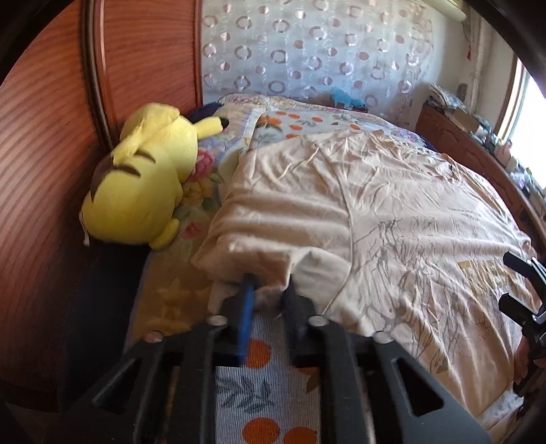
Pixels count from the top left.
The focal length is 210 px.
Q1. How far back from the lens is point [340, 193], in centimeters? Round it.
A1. 19 cm.

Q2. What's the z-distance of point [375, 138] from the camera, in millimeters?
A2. 293 mm.

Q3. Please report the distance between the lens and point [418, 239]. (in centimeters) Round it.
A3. 17 cm.

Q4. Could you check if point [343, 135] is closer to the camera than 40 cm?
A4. Yes.

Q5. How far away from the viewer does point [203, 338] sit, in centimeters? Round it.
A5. 6 cm.

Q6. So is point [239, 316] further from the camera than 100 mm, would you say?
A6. No.

